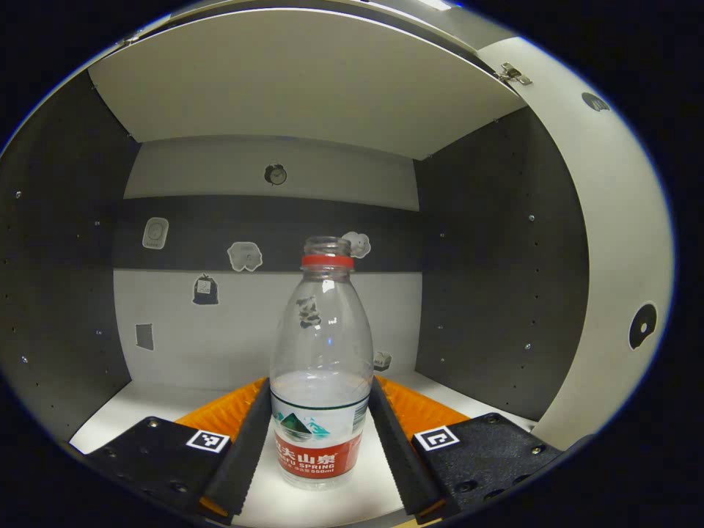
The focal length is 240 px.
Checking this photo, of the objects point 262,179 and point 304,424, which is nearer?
point 304,424

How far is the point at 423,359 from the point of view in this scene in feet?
1.231

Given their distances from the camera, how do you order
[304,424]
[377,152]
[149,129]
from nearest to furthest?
[304,424]
[149,129]
[377,152]

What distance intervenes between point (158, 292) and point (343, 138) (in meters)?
0.375

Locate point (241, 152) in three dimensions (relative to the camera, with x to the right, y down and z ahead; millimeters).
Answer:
(-155, -188, 280)

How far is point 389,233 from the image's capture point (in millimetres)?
369

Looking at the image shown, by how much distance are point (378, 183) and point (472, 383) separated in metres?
0.378

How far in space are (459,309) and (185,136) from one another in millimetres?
508

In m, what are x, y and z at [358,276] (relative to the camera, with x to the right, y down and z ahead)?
(0.011, 0.021, 0.347)

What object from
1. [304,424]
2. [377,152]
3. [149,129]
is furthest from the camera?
[377,152]

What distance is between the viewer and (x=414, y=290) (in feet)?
1.276

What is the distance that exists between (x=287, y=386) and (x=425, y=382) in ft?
1.081

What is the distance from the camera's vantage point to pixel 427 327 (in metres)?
0.375

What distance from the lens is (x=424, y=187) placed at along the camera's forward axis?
1.255ft

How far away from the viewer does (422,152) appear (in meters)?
0.356

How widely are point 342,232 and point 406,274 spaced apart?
0.135m

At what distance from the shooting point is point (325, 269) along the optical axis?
118 mm

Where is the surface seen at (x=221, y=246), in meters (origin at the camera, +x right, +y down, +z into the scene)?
(-0.170, -0.028, 0.271)

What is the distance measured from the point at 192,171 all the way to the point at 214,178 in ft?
0.126

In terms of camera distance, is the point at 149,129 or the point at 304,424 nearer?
the point at 304,424

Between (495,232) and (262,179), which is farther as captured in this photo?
(262,179)

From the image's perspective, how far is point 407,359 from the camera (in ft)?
1.276

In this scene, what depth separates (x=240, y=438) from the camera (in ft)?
0.205
